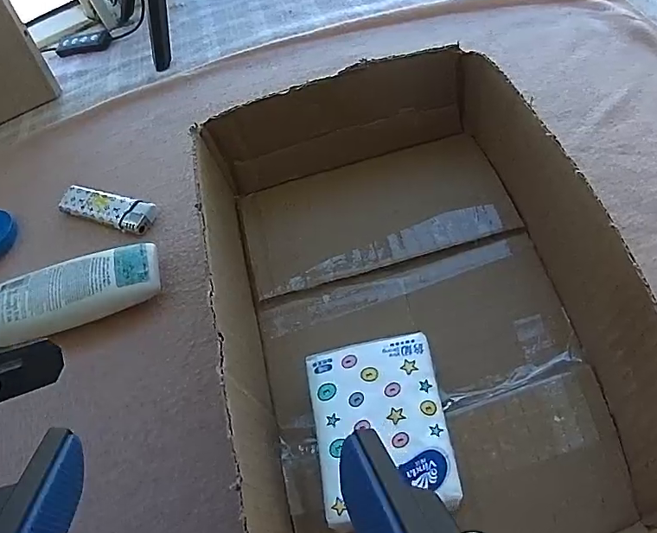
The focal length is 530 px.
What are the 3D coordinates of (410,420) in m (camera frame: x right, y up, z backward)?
(0.034, -0.060, -0.207)

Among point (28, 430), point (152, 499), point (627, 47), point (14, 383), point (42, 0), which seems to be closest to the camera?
point (14, 383)

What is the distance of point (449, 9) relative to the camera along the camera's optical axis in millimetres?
413

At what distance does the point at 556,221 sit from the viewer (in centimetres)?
25.2

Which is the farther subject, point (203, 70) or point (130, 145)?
point (203, 70)

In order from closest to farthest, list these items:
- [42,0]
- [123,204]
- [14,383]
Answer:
[14,383], [123,204], [42,0]

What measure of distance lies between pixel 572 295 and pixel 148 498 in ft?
0.770

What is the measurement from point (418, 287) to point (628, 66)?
268mm

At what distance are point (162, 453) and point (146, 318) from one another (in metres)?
0.084

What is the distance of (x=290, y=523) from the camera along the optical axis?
8.53 inches

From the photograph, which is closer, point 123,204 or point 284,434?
point 284,434

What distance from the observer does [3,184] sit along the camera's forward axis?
39.9cm

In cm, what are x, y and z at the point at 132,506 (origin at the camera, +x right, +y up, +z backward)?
(-9.5, -12.2, -23.7)

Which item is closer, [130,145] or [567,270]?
[567,270]

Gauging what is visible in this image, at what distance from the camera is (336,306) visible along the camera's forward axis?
0.279 metres

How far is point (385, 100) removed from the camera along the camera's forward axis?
0.303 m

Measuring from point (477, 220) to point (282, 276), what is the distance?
11.4 cm

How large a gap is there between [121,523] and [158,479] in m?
0.031

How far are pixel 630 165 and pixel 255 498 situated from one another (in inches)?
11.64

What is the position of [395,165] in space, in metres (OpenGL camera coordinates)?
(0.042, 0.061, -0.323)

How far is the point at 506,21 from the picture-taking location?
399 mm

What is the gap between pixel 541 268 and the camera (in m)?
0.271

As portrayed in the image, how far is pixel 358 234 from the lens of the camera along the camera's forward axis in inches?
11.82
